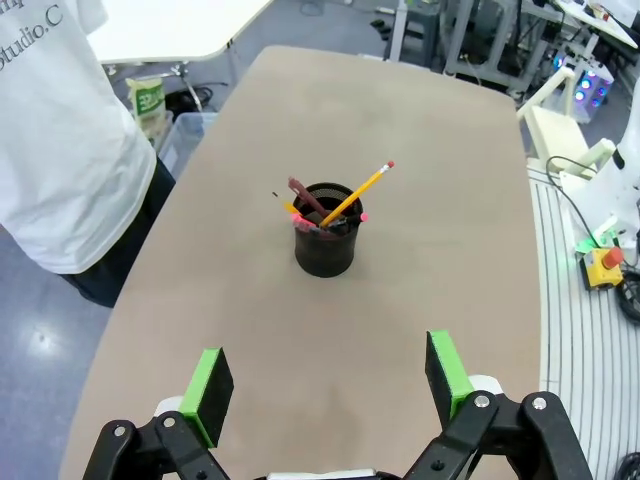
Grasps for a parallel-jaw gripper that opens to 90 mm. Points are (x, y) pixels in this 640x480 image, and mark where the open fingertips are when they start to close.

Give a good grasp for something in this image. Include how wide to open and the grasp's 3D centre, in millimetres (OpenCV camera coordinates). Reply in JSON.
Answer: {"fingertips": [[323, 204], [356, 250]], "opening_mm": 74, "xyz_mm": [20, -24, 427]}

